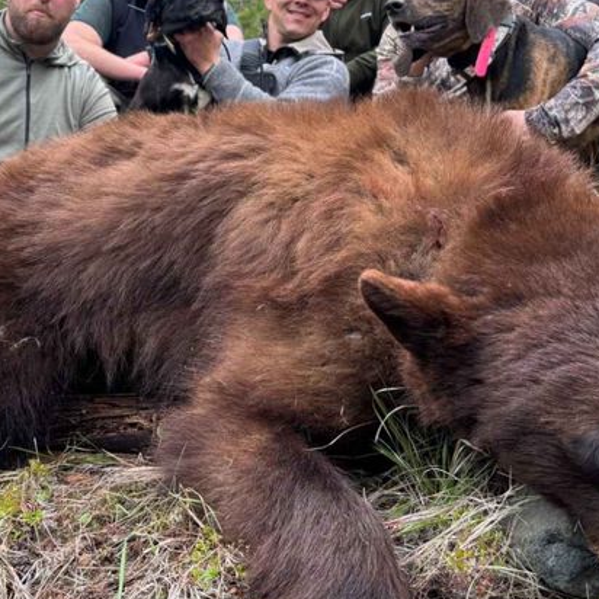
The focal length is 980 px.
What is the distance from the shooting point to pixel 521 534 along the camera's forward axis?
8.11 ft

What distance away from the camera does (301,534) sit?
7.55ft

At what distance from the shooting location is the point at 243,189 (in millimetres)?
3045

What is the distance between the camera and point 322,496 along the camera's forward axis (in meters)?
2.37

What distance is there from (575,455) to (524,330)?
0.31 meters

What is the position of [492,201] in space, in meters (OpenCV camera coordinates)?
(0.51, -0.26, 2.63)

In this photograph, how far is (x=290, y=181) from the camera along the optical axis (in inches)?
116

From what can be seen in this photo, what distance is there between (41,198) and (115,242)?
399mm

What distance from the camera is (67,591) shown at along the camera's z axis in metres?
2.51

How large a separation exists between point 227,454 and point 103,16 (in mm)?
4947

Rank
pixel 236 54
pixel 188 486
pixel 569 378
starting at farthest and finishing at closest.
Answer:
1. pixel 236 54
2. pixel 188 486
3. pixel 569 378

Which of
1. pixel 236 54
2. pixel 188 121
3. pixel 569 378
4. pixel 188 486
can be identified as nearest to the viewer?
pixel 569 378

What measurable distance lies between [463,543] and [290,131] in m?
1.38

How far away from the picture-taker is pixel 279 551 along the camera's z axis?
2323 millimetres

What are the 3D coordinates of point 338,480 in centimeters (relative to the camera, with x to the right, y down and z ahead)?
(9, 44, 243)

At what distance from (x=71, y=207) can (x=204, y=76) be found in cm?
165

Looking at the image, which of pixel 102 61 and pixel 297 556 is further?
pixel 102 61

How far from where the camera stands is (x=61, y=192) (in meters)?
3.34

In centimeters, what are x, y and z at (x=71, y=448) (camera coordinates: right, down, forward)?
(-77, 50, 333)

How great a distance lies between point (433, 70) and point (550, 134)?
924 mm

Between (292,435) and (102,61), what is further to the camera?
(102,61)

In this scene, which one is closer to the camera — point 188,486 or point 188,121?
point 188,486

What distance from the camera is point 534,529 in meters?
2.45
